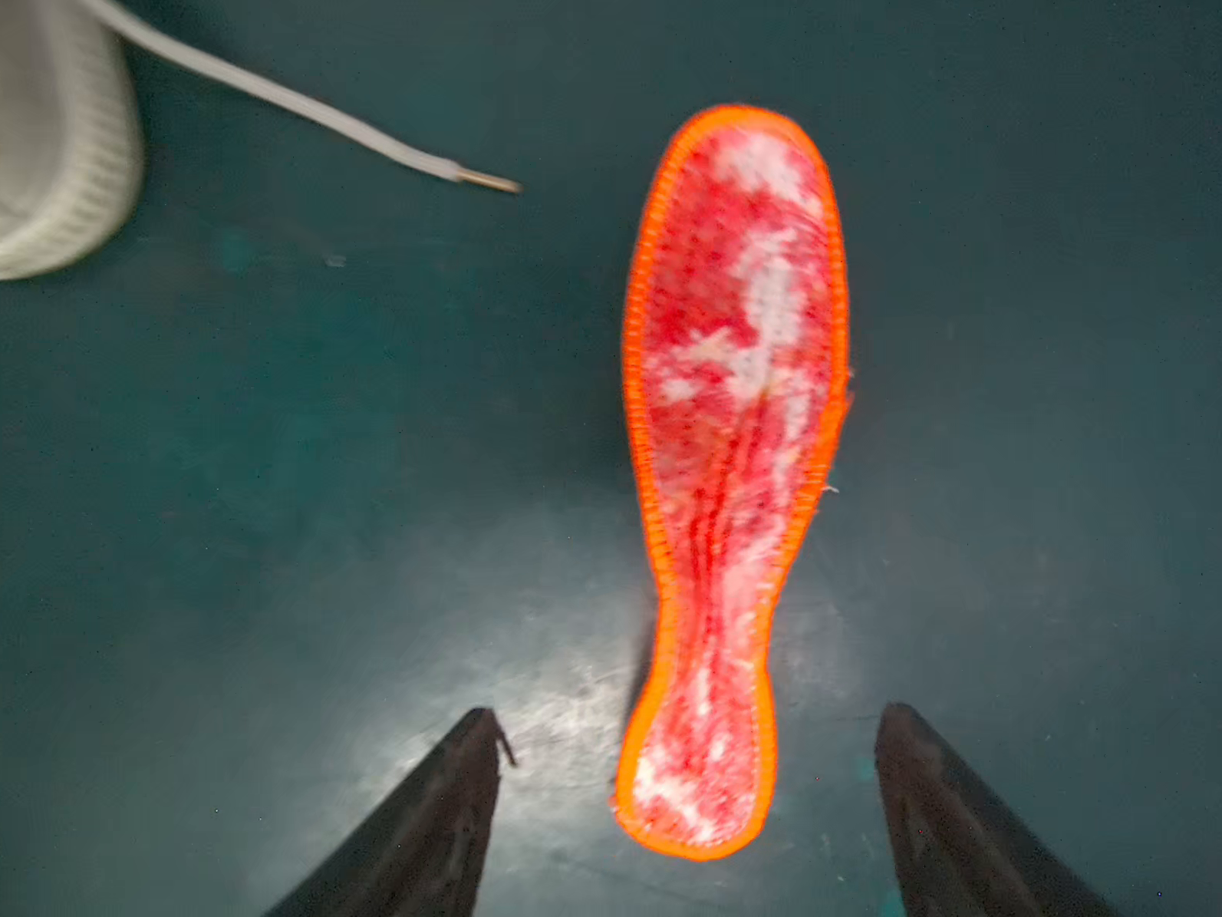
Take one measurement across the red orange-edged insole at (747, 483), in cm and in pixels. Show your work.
Real size ≈ 6.3 cm
Endpoints: (636, 481), (824, 485)
Apparent size = √((824 − 636)² + (485 − 481)²) = 188 px
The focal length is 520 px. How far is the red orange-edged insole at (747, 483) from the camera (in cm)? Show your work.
Depth = focal length × real size / apparent size = 520 × 6.3 / 188 = 17.4 cm
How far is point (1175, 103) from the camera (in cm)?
19.9
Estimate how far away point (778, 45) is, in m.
0.185
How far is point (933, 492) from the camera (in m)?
0.196
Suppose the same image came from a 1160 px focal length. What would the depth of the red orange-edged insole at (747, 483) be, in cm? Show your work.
Depth = focal length × real size / apparent size = 1160 × 6.3 / 188 = 38.9 cm
